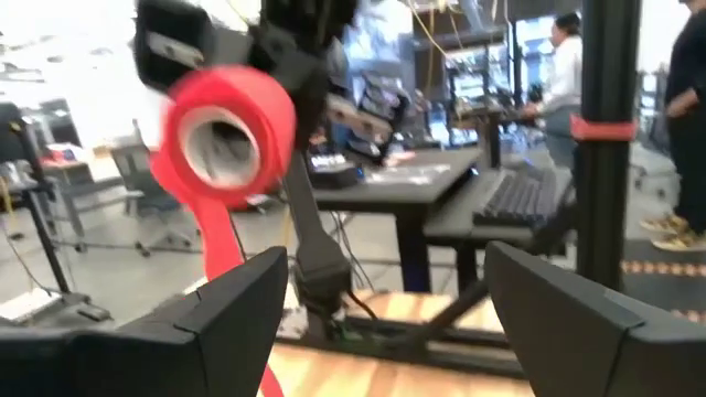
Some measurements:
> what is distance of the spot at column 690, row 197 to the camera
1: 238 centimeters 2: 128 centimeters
1
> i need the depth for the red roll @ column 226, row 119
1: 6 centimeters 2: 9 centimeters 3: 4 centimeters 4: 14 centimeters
4
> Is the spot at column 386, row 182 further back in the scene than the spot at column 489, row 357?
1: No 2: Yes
2
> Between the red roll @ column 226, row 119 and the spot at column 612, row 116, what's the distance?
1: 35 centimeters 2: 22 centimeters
1
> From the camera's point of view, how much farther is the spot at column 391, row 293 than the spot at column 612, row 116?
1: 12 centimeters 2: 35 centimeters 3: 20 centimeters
2
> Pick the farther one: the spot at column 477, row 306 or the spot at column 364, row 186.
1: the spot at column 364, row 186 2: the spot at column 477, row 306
1
